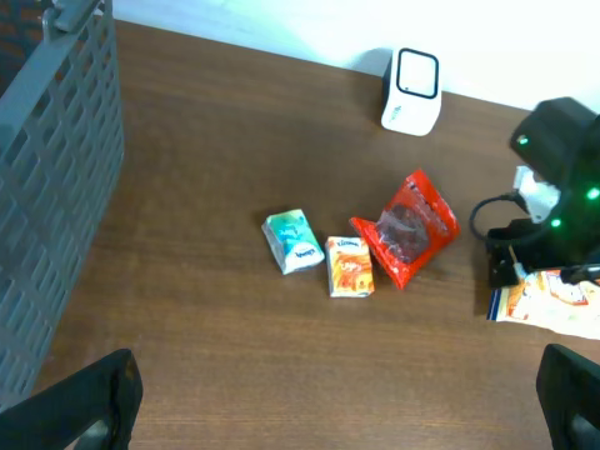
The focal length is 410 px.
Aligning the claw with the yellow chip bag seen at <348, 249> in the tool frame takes 0.2 inches to the right and 7.1 inches down.
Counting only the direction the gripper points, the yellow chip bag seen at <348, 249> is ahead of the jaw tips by 14.8 inches.
